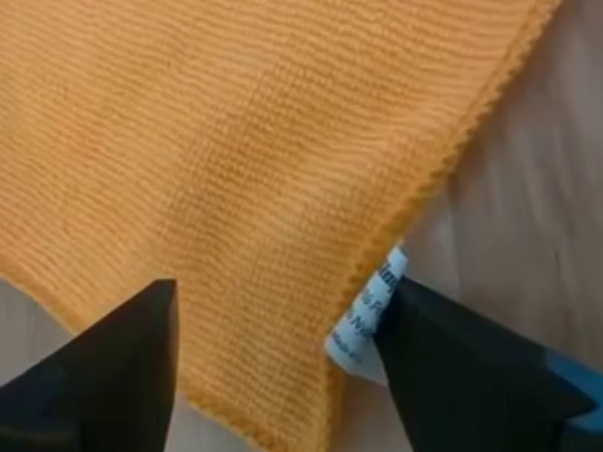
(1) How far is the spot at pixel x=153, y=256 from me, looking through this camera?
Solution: About 11.8 cm.
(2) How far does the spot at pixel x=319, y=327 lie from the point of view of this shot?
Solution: About 10.7 cm.
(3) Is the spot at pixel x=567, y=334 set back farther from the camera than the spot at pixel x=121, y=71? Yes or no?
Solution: No.
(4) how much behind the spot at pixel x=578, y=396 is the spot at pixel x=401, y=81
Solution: About 3.6 cm.
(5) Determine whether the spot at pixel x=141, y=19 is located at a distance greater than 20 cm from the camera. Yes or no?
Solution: No.
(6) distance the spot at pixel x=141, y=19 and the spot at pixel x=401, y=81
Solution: About 5.7 cm.
